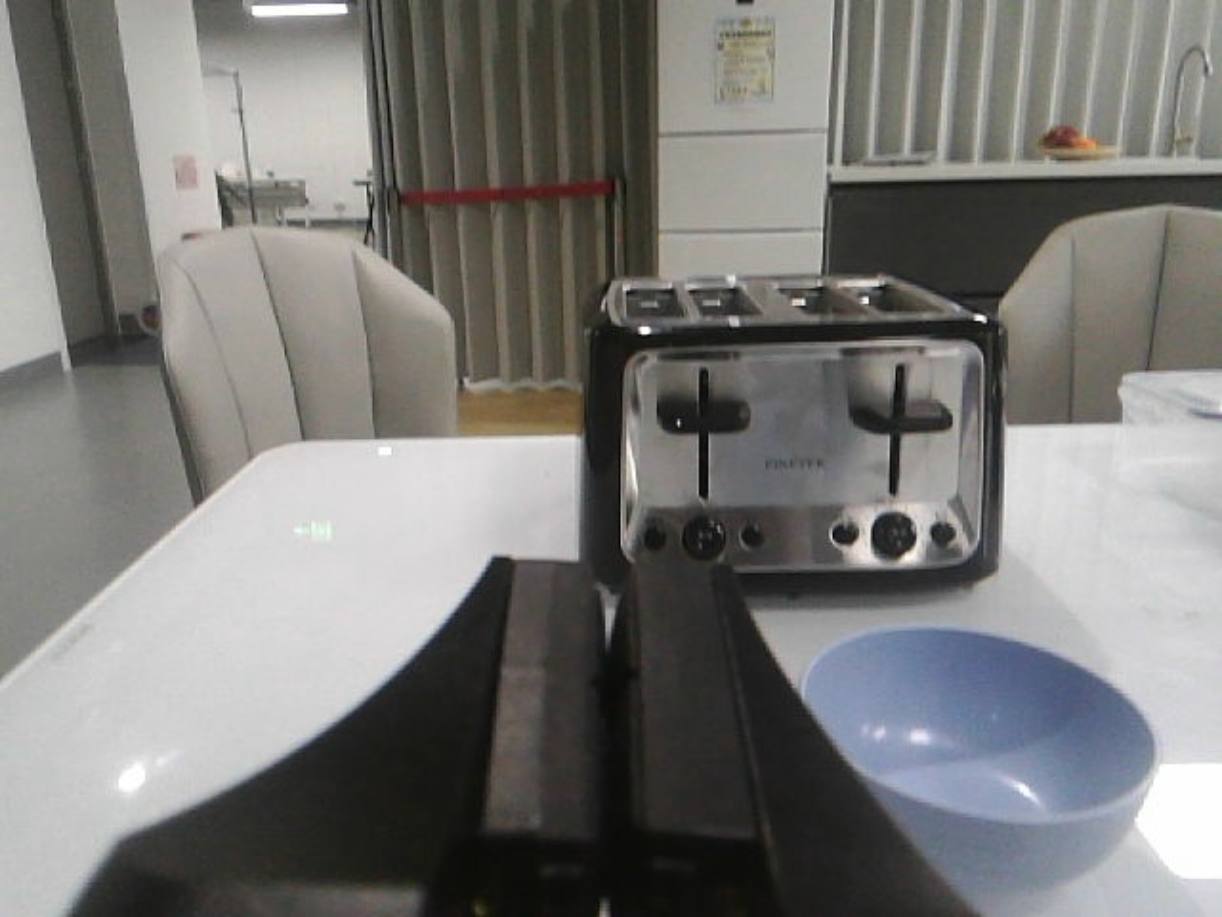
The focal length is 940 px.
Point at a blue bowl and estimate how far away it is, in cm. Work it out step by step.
Position in the image: (1007, 759)
Edge pixels: (899, 628), (1098, 860)
Span in the image = sqrt((1098 - 899)^2 + (860 - 628)^2) = 306 px
True span: about 12.9 cm
Distance from the camera = focal length * true span / span in the image = 940 * 12.9 / 306 = 39.6 cm
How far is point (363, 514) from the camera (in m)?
0.742
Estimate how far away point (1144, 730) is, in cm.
36.5
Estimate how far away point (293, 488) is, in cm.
80.2
